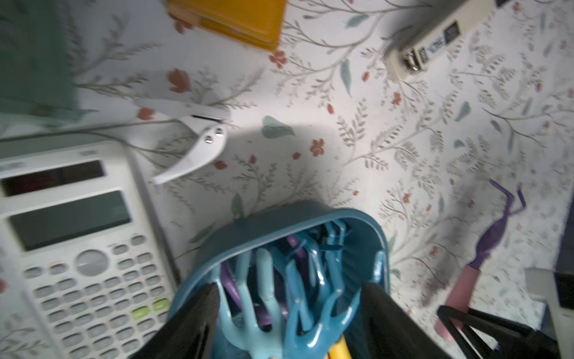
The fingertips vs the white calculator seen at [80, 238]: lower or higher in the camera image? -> lower
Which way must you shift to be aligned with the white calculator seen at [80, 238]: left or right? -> left
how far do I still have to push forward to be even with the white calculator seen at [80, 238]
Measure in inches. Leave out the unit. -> 1.5
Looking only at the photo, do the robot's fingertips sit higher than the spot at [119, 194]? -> no
